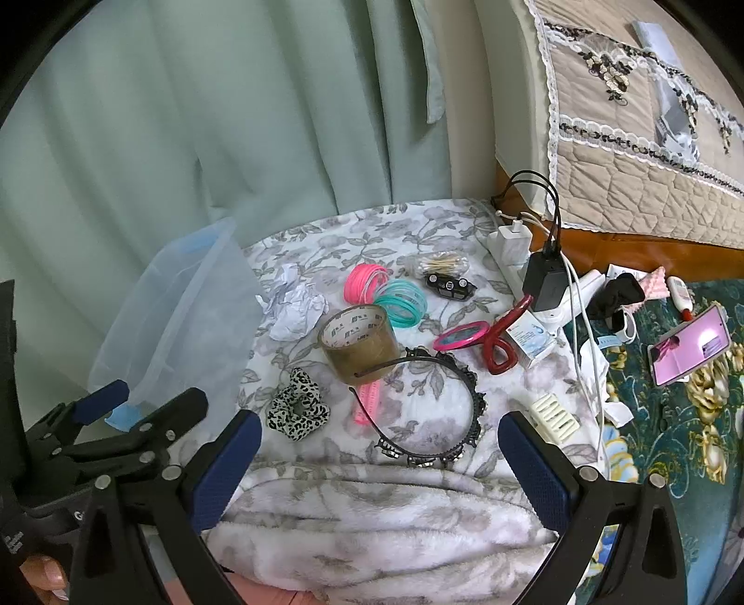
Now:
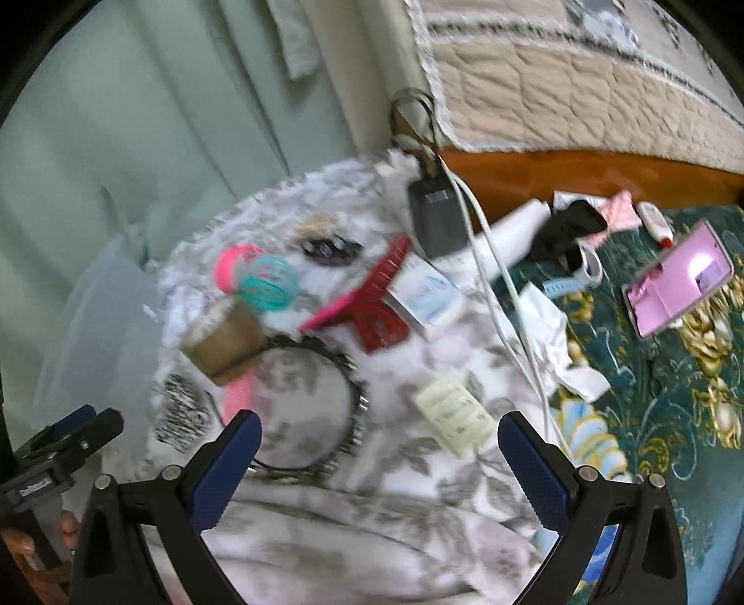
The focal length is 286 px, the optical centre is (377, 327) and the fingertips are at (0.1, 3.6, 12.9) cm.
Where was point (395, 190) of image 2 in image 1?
[511, 250]
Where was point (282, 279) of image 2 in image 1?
[418, 303]
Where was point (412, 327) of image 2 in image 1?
[517, 358]
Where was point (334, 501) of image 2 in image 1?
[467, 479]
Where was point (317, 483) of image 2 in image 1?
[447, 467]
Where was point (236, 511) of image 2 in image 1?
[393, 490]
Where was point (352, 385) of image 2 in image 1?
[476, 396]
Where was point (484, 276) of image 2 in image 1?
[561, 327]
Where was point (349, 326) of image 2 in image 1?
[471, 351]
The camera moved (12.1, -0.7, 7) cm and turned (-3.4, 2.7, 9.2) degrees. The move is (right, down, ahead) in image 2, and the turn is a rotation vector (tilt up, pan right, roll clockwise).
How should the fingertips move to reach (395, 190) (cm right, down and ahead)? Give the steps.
Same point in image 1: (511, 250)
Lens distortion: too large to triangulate
Estimated depth ≈ 26.8 cm
Right of the camera ≈ 1.8 cm
Down from the camera ≈ -14.1 cm
From the fingertips = (right, down, depth) - fingertips = (1.8, -14.1, 26.8) - (0.1, 3.6, 12.9) = (1.7, -17.7, 13.9) cm
Between the fingers? no
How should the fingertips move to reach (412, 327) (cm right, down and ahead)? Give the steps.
Same point in image 1: (517, 358)
Lens distortion: too large to triangulate
Estimated depth ≈ 24.0 cm
Right of the camera = (x - centre x) * depth / focal length = (412 - 377) * 24.0 / 286 = 2.9 cm
Down from the camera = (y - centre y) * depth / focal length = (327 - 327) * 24.0 / 286 = 0.0 cm
From the fingertips = (right, down, depth) - fingertips = (2.9, 0.0, 24.0) - (0.1, 3.6, 12.9) = (2.8, -3.6, 11.1) cm
Between the fingers? no
